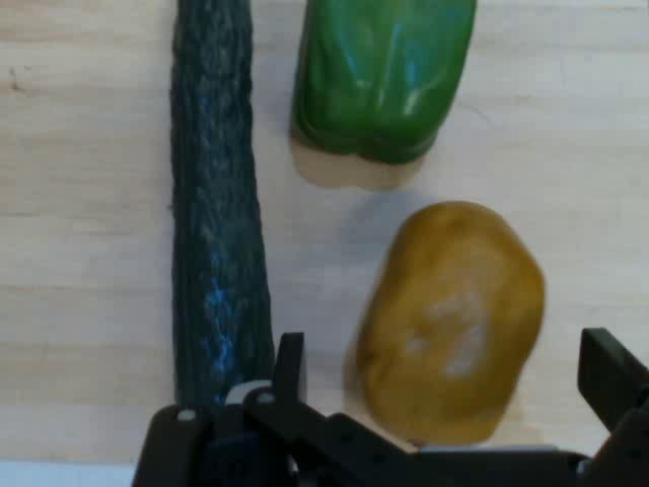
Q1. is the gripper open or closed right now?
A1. open

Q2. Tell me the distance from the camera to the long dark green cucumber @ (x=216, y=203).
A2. 239 millimeters.

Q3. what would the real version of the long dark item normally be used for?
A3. eating, e.g. sliced in salads

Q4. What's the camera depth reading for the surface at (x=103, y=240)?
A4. 274 millimeters.

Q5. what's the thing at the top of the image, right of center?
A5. a green bell pepper

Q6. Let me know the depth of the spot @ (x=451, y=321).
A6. 205 millimeters.

